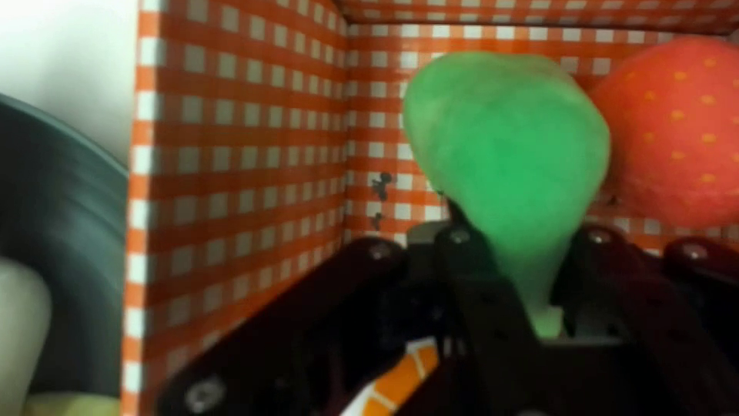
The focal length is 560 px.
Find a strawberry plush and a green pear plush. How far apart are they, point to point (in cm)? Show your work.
Strawberry plush: pixel (695, 139), depth ≈ 14.4 cm
Green pear plush: pixel (511, 130), depth ≈ 13.1 cm
Difference in the image plane ≈ 5.0 cm
Depth difference = 14.4 − 13.1 = 1.3 cm
Distance = √(difference in the image plane² + depth difference²) = √(5.0² + 1.3²) = 5.2 cm
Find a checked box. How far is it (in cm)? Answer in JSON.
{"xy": [234, 170], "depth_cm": 13.6}
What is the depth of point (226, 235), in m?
0.134
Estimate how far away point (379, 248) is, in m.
0.120
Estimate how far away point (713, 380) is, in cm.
7.6
